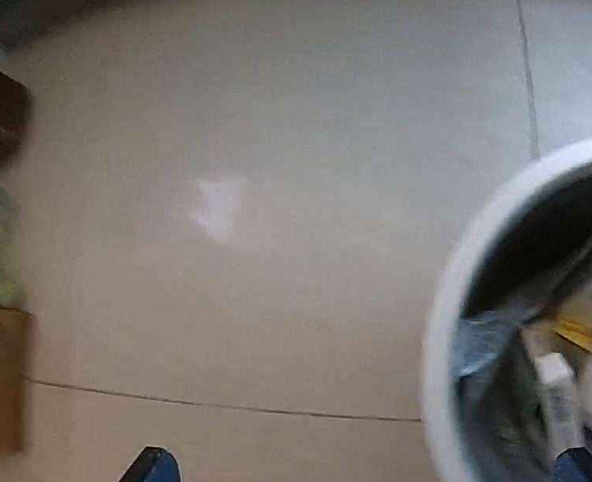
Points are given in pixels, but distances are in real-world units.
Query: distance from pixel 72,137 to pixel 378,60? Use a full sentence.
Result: Measured point to point, pixel 72,137 and pixel 378,60 are 44.0 cm apart.
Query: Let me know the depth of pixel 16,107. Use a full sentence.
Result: Looking through the camera, pixel 16,107 is about 66.3 cm away.
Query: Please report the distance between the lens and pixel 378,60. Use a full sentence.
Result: The distance between the camera and pixel 378,60 comes out to 55.1 cm.
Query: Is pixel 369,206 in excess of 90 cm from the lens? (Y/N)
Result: N.
